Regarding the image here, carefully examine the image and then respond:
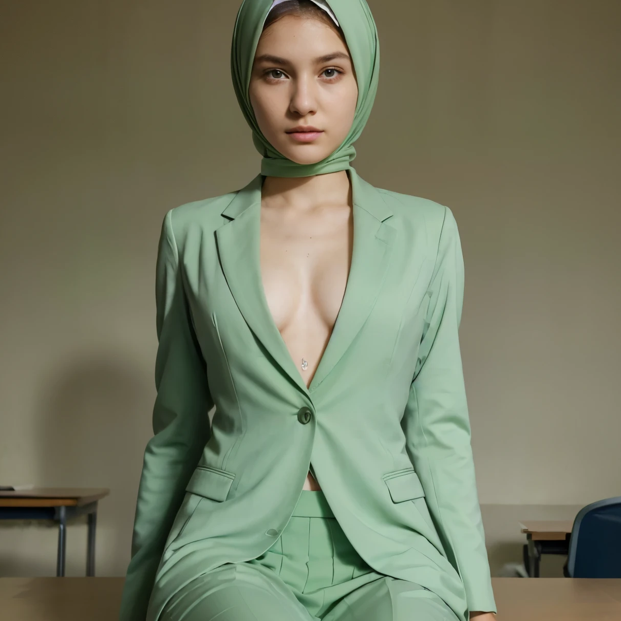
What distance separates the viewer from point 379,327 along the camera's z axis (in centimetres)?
131

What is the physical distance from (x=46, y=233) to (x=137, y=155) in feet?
2.06

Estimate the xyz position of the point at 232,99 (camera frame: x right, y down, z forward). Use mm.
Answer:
(-412, -1115, 4660)

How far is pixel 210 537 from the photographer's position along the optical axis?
1253 mm

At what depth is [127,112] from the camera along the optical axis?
4.66 m

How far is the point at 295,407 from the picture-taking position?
4.16ft

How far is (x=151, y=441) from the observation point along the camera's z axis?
4.73 ft

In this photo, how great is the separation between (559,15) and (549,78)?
1.13 ft

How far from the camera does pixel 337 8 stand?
1.34 meters

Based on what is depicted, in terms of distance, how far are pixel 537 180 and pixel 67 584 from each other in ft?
11.5

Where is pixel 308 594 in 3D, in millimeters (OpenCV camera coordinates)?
(-2, 406, 1244)

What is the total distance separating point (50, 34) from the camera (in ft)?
15.5

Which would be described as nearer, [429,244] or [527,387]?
[429,244]

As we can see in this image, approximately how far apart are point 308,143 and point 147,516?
2.12 feet

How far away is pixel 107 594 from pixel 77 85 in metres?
3.54

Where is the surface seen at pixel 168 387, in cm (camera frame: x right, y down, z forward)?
(-23, 13, 144)

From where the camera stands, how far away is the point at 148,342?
4.56 m

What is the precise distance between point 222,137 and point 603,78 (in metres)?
2.05

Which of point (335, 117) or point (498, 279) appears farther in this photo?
point (498, 279)

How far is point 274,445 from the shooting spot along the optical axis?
1262mm

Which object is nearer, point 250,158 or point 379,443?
point 379,443
